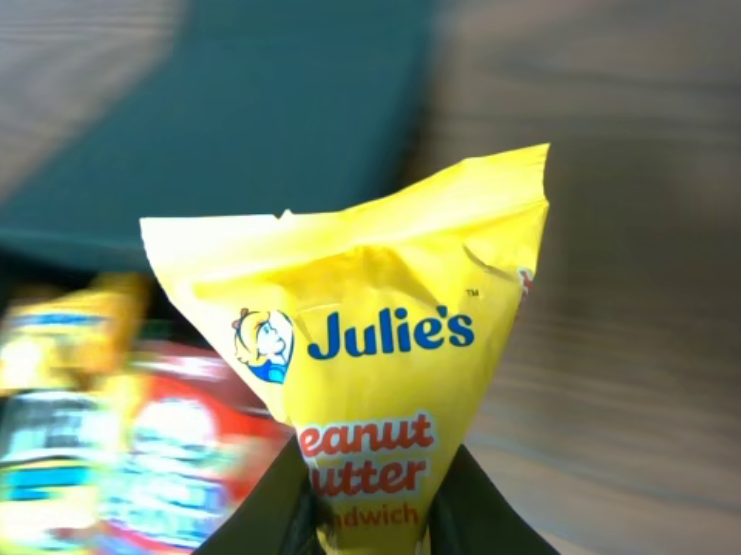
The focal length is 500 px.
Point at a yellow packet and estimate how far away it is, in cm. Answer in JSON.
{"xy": [64, 336], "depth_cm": 22.8}
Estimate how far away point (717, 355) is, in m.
0.196
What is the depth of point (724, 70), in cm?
22.4
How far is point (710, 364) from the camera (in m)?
0.196
